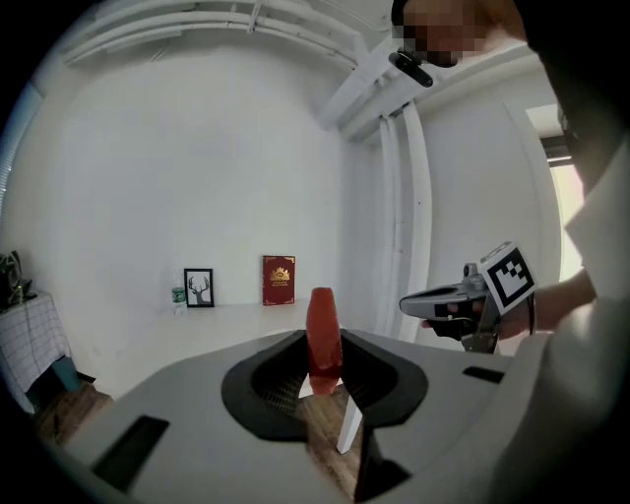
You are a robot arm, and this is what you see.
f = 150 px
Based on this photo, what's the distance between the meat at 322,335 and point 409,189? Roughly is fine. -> 83 cm
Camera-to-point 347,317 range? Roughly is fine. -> 105 cm
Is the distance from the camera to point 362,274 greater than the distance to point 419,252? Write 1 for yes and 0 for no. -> 1
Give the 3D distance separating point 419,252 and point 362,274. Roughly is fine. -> 53 cm
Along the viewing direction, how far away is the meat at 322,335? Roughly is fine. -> 9 cm
